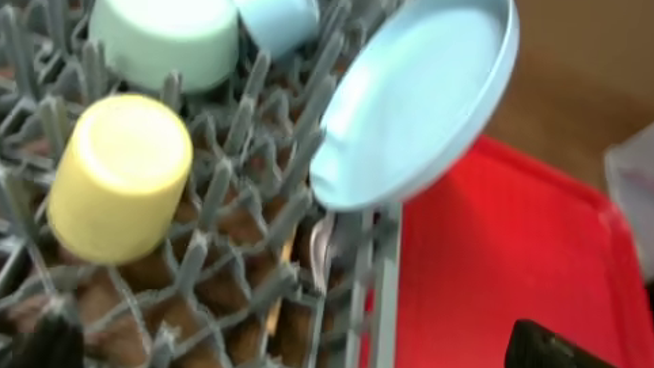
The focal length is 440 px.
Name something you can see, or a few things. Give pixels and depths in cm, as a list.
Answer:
- plate (415, 91): 33.1 cm

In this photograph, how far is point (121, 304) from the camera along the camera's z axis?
0.907ft

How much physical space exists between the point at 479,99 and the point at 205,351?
8.95 inches

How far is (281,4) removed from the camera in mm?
340

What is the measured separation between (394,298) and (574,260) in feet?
1.02

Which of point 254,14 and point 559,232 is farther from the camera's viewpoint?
point 559,232

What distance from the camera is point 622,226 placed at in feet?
1.68

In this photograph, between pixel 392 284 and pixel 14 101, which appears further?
pixel 14 101

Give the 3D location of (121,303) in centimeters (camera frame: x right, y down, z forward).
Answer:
(-13.4, 7.8, 27.6)

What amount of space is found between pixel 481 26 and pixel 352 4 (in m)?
0.24

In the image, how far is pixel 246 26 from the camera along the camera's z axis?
361mm

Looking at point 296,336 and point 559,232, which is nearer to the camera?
point 296,336

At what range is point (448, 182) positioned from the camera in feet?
1.49

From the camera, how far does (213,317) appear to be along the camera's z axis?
0.981ft

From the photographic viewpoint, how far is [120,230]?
8.70 inches

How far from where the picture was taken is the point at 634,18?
0.61 meters

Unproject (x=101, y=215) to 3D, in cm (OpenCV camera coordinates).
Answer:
(-11.2, 1.5, 20.9)

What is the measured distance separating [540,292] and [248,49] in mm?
353
